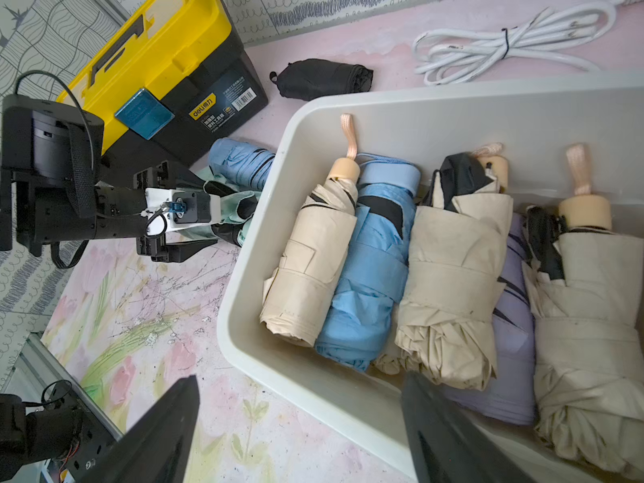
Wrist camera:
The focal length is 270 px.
How much is the distance from the light-blue umbrella at <240, 161> to the white storage box at <248, 292>?
(a) 26.1 centimeters (b) 14.4 centimeters

(a) 26.1 centimeters

Could you estimate how far the surface at <283, 312> is from the camera?
(a) 19.9 centimeters (b) 10.3 centimeters

(a) 19.9 centimeters

I need to know which of the surface at <387, 447> and the light-blue umbrella at <240, 161> is farther from the camera.
(a) the surface at <387, 447> (b) the light-blue umbrella at <240, 161>

(b) the light-blue umbrella at <240, 161>

